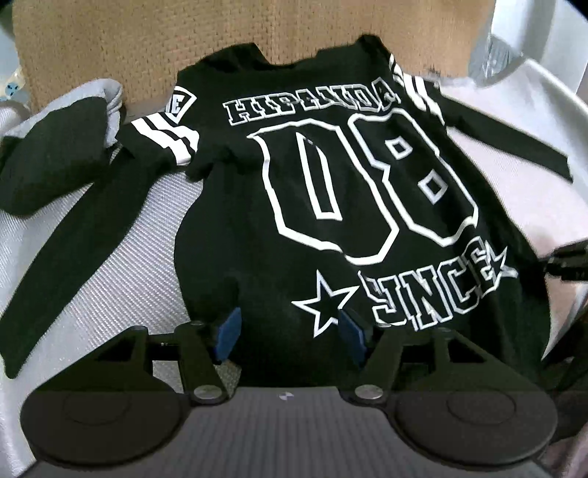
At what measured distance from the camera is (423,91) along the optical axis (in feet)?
1.301

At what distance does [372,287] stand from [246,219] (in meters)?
0.133

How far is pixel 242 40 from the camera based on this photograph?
1.274ft

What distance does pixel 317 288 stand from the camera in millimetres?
225

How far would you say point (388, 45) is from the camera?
46.5 centimetres

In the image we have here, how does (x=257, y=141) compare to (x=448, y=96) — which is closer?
(x=257, y=141)

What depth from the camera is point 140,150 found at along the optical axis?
0.301 m

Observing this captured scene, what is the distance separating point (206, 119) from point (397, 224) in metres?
0.289

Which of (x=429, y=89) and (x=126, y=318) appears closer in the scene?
(x=126, y=318)

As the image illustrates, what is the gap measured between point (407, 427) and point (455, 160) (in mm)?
354

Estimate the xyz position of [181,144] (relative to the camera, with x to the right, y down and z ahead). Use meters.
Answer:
(-0.139, -0.126, 0.305)

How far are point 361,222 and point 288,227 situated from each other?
0.073 metres

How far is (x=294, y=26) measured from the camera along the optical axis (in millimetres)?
396

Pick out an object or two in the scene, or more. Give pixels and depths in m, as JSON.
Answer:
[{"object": "black long-sleeved jersey", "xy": [331, 221], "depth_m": 0.264}, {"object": "tan woven headboard", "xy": [221, 37], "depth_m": 0.372}]

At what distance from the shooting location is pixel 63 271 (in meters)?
0.235

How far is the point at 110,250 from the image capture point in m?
0.259

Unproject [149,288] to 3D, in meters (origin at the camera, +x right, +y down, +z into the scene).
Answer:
(-0.141, 0.043, 0.242)

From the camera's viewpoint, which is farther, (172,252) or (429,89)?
(429,89)
